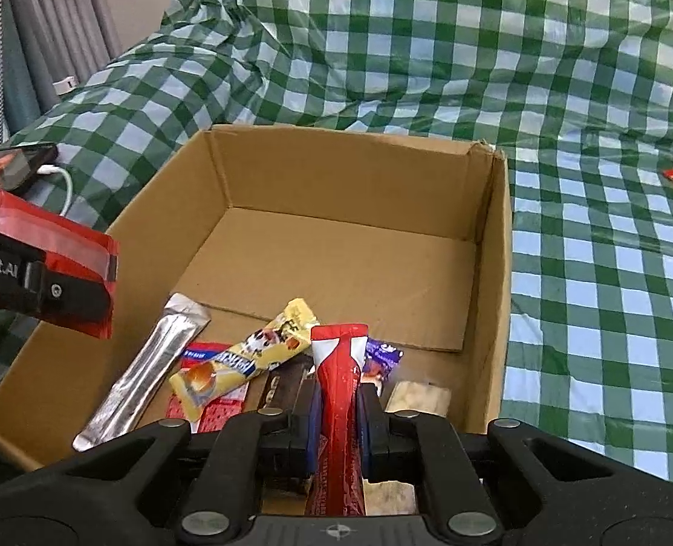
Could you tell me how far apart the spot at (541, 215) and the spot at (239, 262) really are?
0.327 m

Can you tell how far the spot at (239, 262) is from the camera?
0.419 m

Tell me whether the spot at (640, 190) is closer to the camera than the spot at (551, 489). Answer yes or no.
no

